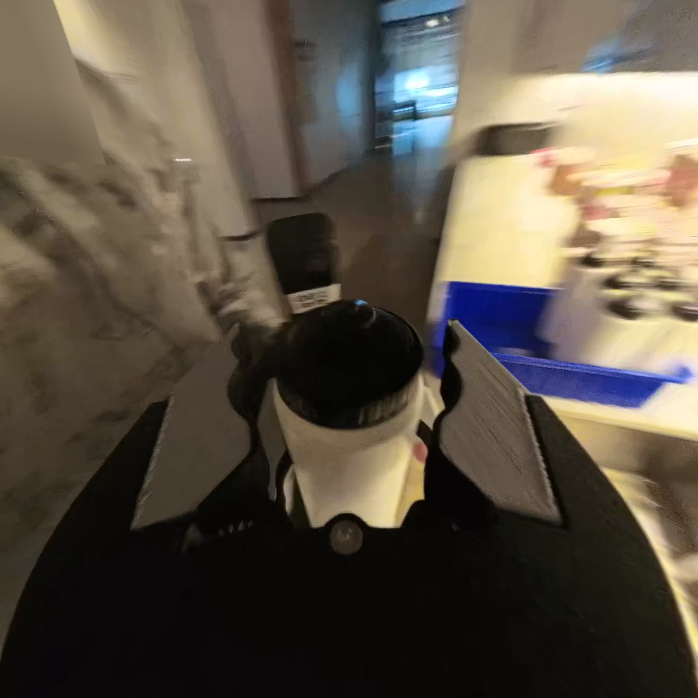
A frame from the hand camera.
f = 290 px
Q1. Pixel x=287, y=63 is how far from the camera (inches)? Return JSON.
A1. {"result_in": 153.8}

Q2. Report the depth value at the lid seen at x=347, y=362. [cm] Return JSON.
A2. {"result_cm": 11.5}

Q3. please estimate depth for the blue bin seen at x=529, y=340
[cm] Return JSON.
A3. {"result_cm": 72.1}

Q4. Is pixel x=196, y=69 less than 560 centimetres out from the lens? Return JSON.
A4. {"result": true}

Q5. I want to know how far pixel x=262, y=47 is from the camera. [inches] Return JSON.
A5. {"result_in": 151.2}

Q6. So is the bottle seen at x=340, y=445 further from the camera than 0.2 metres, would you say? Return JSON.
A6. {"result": false}

